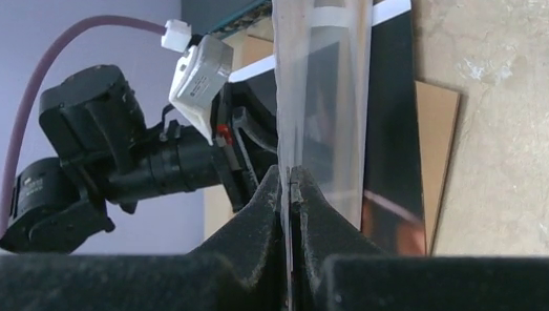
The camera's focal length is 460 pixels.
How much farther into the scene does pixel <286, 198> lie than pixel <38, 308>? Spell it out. Eight centimetres.
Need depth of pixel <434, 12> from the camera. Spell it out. Thirty-two centimetres.
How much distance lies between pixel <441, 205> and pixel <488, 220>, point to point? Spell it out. Four centimetres.
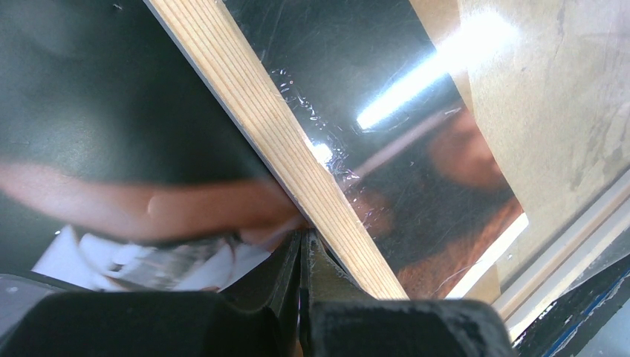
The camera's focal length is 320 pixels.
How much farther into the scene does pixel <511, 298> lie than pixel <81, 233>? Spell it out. Thirteen centimetres.
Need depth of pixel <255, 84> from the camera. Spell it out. Eleven centimetres.
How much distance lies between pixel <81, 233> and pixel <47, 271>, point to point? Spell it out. Two centimetres.
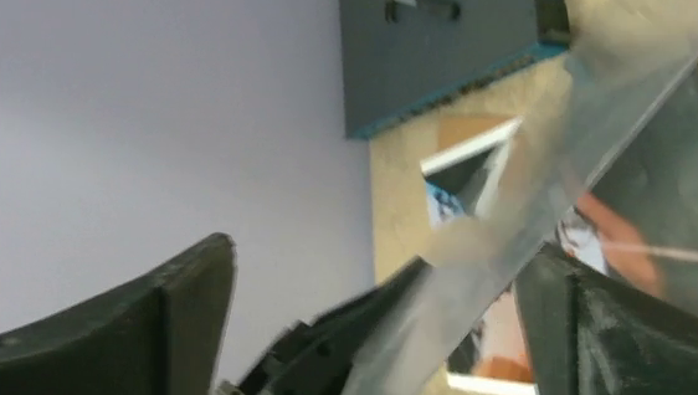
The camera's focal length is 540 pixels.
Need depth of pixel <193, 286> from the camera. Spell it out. Eleven centimetres.
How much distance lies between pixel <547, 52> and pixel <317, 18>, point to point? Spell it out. Fifty-two centimetres.
